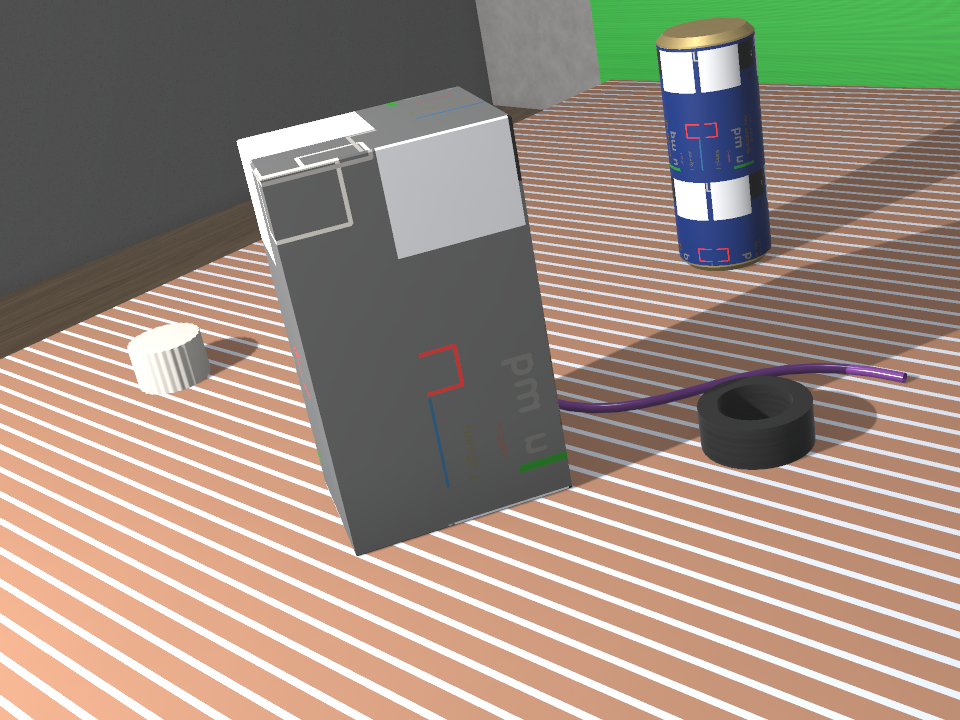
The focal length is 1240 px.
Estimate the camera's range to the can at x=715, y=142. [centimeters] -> 67.6
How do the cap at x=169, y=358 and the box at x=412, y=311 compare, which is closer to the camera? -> box
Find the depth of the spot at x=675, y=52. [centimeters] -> 66.3
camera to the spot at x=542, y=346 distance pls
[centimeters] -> 49.8
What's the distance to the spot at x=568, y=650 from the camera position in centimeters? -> 43.1
